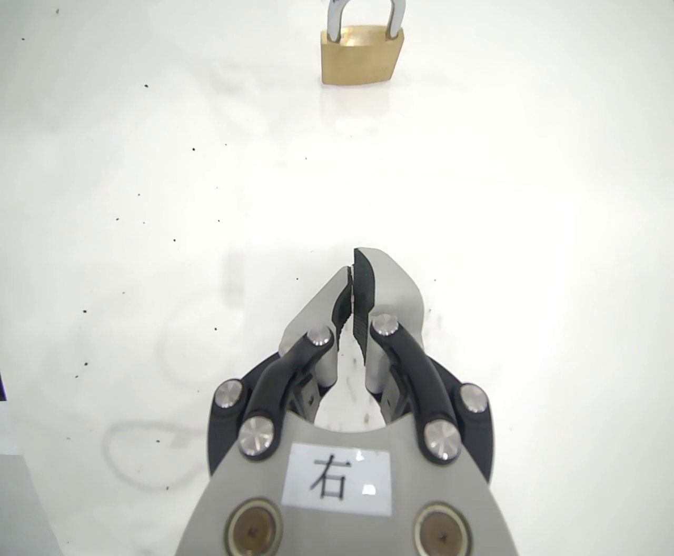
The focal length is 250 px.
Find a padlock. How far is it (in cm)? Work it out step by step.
Position in the image: (362, 52)
Edges: (320, 42), (403, 42)
Size in the image = 403 - 320 = 83 px
Actual size ≈ 4.6 cm
Distance = focal length · actual size / size in the image = 250 · 4.6 / 83 = 13.9 cm
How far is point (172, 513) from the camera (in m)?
0.16
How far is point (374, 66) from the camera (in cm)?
14.5
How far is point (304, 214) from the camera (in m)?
0.16
